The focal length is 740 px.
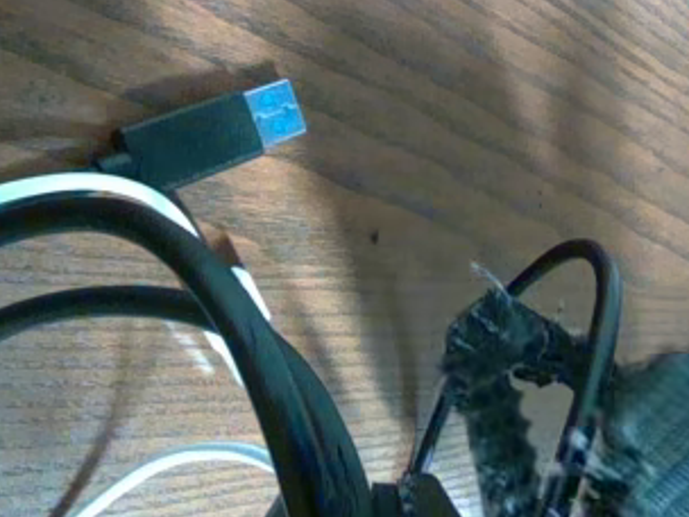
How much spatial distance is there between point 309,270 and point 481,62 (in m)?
0.08

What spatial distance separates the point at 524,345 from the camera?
148 mm

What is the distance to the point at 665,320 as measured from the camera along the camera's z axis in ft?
1.07

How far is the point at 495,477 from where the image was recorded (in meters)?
0.15

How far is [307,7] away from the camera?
0.17 meters

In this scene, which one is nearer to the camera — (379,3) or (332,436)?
(332,436)

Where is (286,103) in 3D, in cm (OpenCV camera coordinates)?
(-1.3, -3.5, 16.6)

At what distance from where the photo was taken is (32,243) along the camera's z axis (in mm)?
137

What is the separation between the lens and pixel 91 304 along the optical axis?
0.462 feet

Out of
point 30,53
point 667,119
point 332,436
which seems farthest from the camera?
point 667,119

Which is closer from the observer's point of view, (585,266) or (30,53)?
(30,53)

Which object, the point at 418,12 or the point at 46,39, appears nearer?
the point at 46,39

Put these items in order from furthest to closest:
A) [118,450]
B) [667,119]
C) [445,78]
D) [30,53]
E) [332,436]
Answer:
[667,119]
[445,78]
[118,450]
[30,53]
[332,436]

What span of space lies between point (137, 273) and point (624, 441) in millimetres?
101

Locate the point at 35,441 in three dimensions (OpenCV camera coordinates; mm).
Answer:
(-60, 35, 144)

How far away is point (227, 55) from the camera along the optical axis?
0.16m

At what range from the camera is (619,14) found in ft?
0.85

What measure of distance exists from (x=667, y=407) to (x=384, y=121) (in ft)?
0.39

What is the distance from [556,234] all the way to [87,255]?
0.545 feet

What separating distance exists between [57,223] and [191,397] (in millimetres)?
55

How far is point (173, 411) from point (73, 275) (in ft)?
0.13

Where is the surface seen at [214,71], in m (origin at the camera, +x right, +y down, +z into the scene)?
(-0.027, -0.040, 0.156)

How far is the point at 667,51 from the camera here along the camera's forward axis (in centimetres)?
28.7
